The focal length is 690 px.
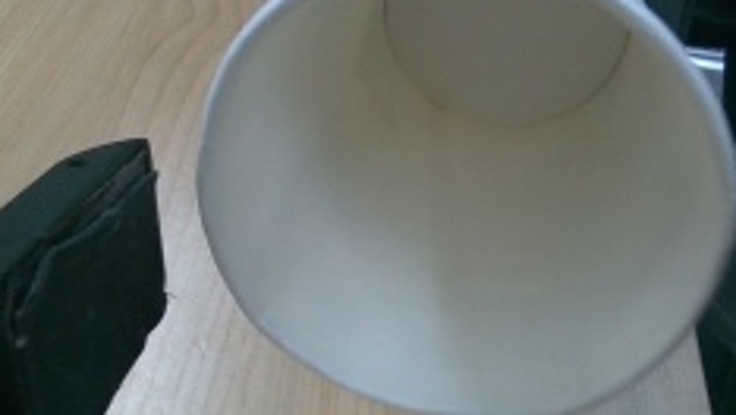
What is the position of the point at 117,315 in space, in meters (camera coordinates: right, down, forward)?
(-0.033, 0.014, 0.091)

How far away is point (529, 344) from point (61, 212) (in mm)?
74

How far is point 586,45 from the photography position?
0.466ft

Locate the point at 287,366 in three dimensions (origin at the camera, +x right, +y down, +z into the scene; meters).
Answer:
(-0.027, 0.053, 0.230)

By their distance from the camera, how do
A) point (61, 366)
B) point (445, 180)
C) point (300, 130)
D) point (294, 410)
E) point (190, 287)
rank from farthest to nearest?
point (190, 287) > point (294, 410) > point (445, 180) > point (300, 130) > point (61, 366)

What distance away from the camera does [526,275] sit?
12.3 centimetres

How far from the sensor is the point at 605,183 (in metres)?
0.112

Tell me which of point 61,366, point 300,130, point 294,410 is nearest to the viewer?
point 61,366

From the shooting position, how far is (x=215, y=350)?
0.232 m

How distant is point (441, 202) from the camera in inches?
4.95

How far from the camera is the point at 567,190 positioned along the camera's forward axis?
0.397 ft

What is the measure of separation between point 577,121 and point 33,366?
114 millimetres

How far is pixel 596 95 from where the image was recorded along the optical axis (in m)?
0.146

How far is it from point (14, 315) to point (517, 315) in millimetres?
78

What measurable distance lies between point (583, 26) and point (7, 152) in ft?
0.767

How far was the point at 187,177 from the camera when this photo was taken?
0.900ft

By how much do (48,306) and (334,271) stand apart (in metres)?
0.049

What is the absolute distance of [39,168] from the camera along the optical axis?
27.3 cm

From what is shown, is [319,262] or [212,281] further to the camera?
[212,281]

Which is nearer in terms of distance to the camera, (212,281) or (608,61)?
(608,61)

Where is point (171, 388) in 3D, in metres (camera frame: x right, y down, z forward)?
(-0.063, 0.058, 0.224)

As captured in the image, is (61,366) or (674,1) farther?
(674,1)

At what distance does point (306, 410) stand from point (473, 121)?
11.7 centimetres
